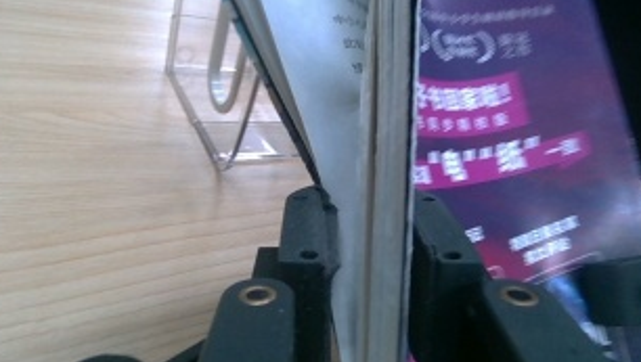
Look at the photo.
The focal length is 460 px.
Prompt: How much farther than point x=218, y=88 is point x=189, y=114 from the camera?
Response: Roughly 0.047 metres farther from the camera.

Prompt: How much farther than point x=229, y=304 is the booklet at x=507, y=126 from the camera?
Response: Roughly 0.111 metres farther from the camera.

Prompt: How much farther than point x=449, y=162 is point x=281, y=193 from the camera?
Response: Roughly 0.110 metres farther from the camera.

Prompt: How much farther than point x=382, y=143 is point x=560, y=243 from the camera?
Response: Roughly 0.089 metres farther from the camera.

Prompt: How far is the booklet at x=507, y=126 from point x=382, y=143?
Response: Estimated: 0.116 metres.

